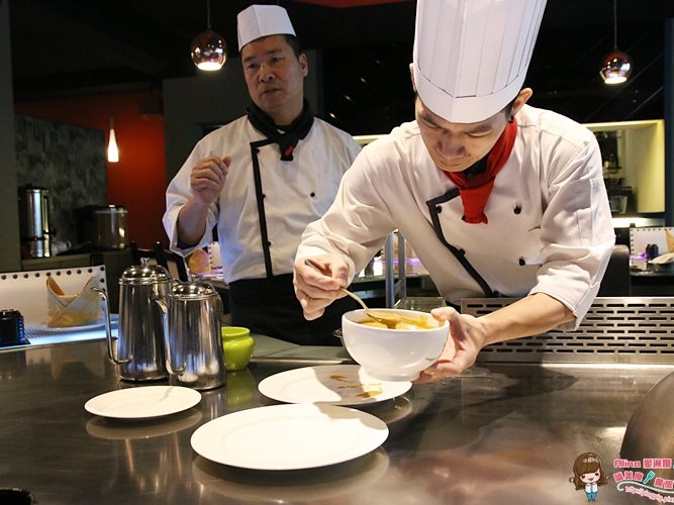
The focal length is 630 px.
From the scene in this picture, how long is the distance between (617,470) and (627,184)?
6684 mm

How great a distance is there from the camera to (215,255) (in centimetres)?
492

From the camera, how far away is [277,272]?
2381 mm

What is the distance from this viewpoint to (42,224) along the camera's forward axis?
6153mm

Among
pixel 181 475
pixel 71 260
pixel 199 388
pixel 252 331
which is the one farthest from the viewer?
pixel 71 260

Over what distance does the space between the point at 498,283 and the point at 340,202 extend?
45 centimetres

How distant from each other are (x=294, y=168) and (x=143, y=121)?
7019mm

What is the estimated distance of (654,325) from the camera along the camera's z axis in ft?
4.36

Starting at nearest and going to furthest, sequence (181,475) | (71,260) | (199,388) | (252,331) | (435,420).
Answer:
(181,475), (435,420), (199,388), (252,331), (71,260)

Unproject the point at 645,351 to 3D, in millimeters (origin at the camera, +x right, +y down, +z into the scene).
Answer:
(655, 212, 1339)

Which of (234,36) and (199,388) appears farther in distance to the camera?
(234,36)

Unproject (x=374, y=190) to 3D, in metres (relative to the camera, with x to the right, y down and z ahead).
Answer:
(0.09, -0.15, 1.56)

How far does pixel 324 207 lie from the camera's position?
8.30 feet

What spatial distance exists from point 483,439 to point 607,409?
27cm

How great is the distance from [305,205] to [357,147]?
0.38 meters

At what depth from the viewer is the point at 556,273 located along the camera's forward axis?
1280 mm

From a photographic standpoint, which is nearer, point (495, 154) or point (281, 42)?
point (495, 154)

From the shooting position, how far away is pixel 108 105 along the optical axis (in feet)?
29.2

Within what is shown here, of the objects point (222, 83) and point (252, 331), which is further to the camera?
point (222, 83)

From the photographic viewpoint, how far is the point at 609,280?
221cm

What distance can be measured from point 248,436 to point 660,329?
901 mm

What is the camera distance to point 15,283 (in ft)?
7.31

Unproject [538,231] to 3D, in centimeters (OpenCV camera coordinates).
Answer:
(47, -5, 147)
